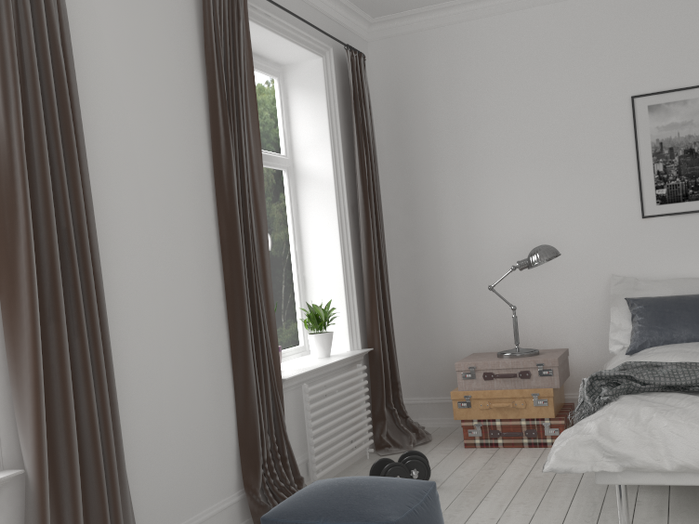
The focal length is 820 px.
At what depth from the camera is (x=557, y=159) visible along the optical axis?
18.7 feet

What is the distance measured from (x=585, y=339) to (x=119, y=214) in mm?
3571

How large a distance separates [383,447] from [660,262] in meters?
2.20

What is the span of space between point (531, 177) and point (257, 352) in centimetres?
265

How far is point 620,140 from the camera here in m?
5.55

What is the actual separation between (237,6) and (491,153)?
2400mm

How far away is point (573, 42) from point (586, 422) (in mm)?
3060

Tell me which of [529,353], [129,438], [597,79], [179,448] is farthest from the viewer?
[597,79]

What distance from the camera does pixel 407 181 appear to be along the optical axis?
20.0 feet

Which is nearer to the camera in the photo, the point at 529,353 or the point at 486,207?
the point at 529,353

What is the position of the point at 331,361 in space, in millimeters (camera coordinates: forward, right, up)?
(4842, -107, -589)

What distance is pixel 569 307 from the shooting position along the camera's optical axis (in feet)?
18.7

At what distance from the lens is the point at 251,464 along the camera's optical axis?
387cm

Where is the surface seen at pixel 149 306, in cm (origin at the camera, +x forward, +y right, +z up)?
(335, -82, -18)

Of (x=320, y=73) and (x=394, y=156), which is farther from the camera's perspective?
(x=394, y=156)

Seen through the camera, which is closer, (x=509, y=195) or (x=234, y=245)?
(x=234, y=245)

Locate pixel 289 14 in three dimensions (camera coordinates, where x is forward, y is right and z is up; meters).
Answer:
(4.93, -0.36, 1.47)

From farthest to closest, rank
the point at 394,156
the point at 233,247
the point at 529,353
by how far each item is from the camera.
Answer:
the point at 394,156, the point at 529,353, the point at 233,247

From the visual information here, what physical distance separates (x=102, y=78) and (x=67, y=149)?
550 millimetres

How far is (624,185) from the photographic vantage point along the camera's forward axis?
18.2 feet

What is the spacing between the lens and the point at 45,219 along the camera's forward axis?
264 cm

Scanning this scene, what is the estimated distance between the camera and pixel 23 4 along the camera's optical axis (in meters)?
2.66

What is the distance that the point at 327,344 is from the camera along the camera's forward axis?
5156mm
